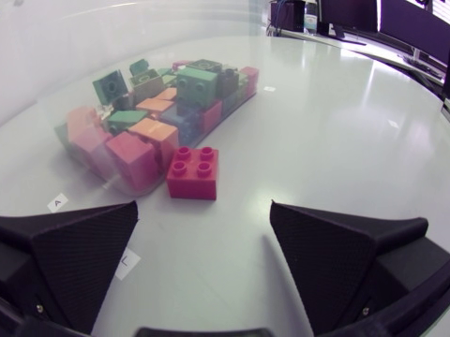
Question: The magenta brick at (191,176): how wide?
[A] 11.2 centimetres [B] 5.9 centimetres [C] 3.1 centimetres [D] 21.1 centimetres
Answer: [C] 3.1 centimetres

